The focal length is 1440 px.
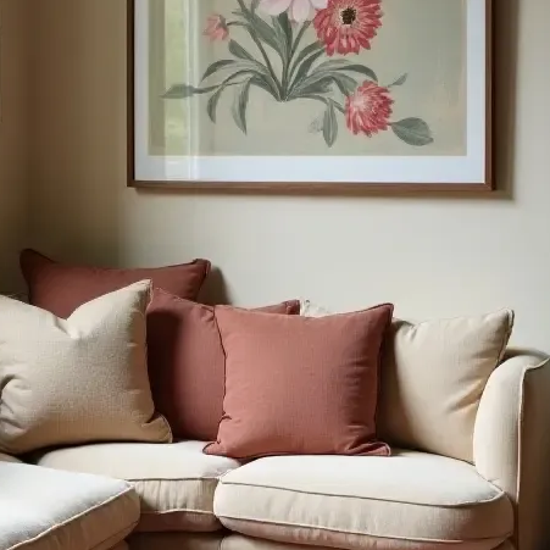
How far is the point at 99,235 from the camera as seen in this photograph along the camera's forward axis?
4802mm

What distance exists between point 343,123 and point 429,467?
3.88 ft

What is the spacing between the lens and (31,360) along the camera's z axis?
4.04 metres

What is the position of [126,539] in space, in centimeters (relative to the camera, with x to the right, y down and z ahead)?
(-39, 69, 380)

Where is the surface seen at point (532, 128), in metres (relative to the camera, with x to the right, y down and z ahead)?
(0.75, -0.43, 4.24)

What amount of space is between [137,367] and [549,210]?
128 centimetres

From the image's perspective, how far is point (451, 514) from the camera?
3529 mm

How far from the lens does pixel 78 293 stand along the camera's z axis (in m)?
4.39

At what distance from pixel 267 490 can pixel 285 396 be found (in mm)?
330

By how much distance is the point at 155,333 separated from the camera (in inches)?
168

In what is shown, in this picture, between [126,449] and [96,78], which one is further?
[96,78]

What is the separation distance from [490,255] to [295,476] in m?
1.01

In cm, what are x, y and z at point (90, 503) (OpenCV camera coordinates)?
(-44, 54, 345)

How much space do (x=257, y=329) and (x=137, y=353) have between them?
13.7 inches

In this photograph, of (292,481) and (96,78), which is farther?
(96,78)

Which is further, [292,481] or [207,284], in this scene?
[207,284]

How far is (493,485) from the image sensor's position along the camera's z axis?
3.63 m

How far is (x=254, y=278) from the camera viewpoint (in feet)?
15.1

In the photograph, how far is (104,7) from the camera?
4750 mm

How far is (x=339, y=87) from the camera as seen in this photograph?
174 inches

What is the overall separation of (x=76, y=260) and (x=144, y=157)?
0.44m
